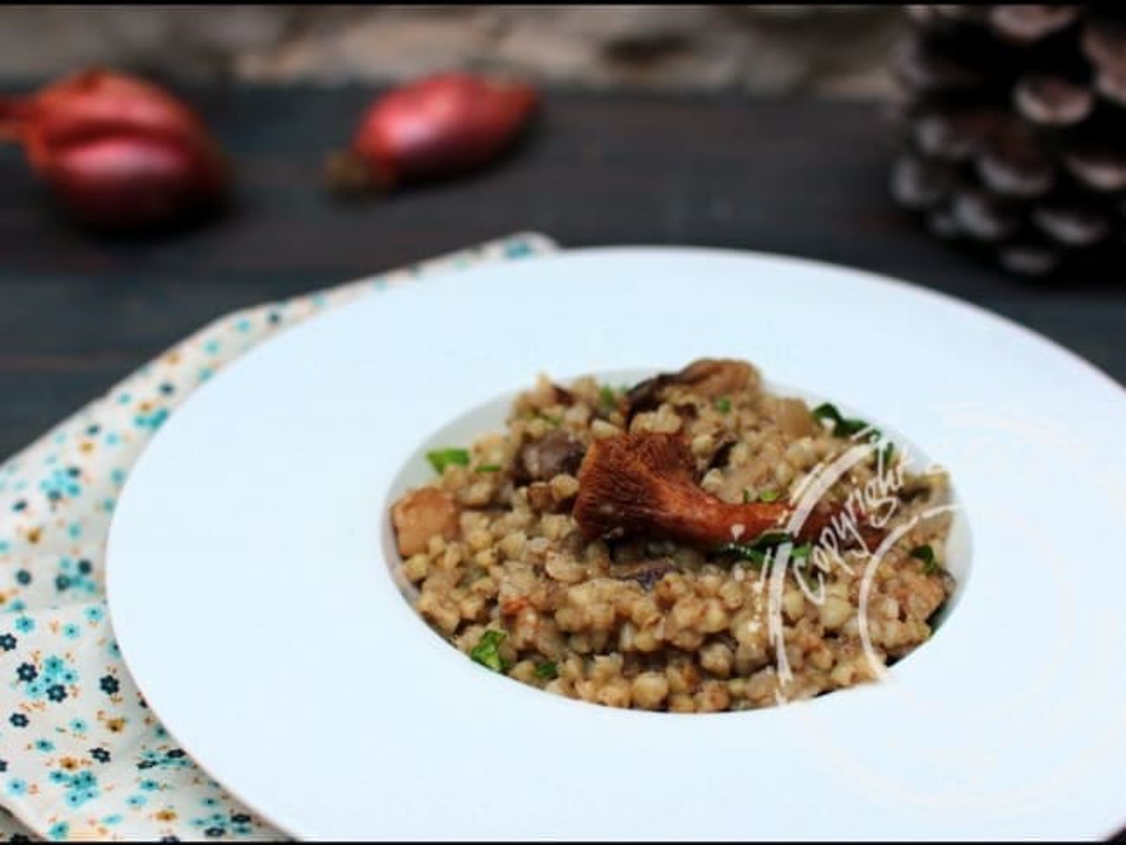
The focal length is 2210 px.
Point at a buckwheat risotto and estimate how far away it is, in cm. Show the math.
Position in the image: (678, 546)
Edge pixels: (397, 535), (943, 551)
Apparent size = sqrt((943 - 397)**2 + (551 - 535)**2) = 546 px
Real size ~ 11.6 cm
Distance from the camera = focal length * real size / apparent size = 2210 * 11.6 / 546 = 47.0 cm
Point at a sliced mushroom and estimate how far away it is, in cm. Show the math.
Position in the image: (693, 378)
Edge pixels: (626, 399), (752, 367)
Apparent size = sqrt((752 - 626)**2 + (399 - 367)**2) = 130 px
Real size ~ 3.0 cm
Distance from the camera = focal length * real size / apparent size = 2210 * 3.0 / 130 = 51.0 cm
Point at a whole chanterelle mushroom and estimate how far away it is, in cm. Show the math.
Position in the image: (669, 496)
Edge pixels: (579, 475), (873, 537)
Apparent size = sqrt((873 - 579)**2 + (537 - 475)**2) = 300 px
Real size ~ 6.3 cm
Distance from the camera = focal length * real size / apparent size = 2210 * 6.3 / 300 = 46.4 cm
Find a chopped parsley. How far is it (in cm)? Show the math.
Position in the image: (851, 428)
Edge pixels: (816, 407), (894, 451)
Apparent size = sqrt((894 - 816)**2 + (451 - 407)**2) = 90 px
Real size ~ 2.1 cm
Distance from the camera = focal length * real size / apparent size = 2210 * 2.1 / 90 = 51.6 cm
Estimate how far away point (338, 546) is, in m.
0.476
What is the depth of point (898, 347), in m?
0.539
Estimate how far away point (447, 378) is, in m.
0.536
